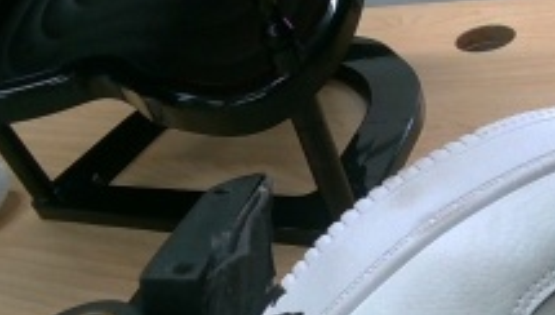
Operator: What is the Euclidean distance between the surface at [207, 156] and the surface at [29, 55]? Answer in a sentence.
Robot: The Euclidean distance from the surface at [207, 156] to the surface at [29, 55] measures 132 mm.
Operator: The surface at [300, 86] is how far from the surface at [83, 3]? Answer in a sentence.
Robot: A string stretched from the surface at [83, 3] to the surface at [300, 86] would measure 191 mm.
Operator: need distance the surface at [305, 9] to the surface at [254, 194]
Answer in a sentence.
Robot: The surface at [305, 9] and the surface at [254, 194] are 187 mm apart.
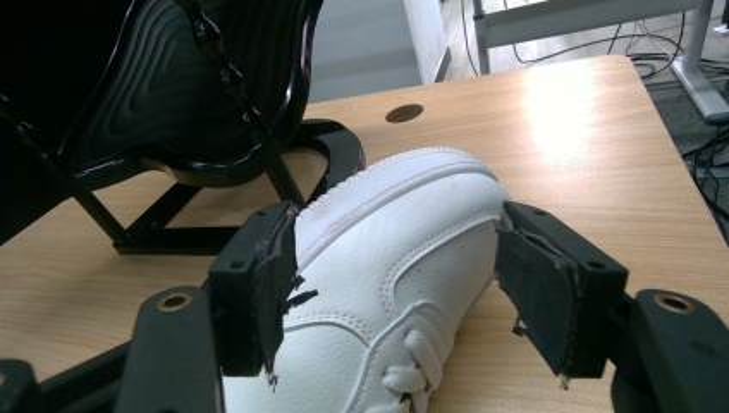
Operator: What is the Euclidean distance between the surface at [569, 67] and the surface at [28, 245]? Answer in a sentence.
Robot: The Euclidean distance from the surface at [569, 67] to the surface at [28, 245] measures 738 mm.
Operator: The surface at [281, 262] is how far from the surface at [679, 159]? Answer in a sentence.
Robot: A string stretched from the surface at [679, 159] to the surface at [281, 262] would measure 320 mm.
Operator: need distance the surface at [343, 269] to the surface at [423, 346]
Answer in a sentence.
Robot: The surface at [343, 269] and the surface at [423, 346] are 43 mm apart.
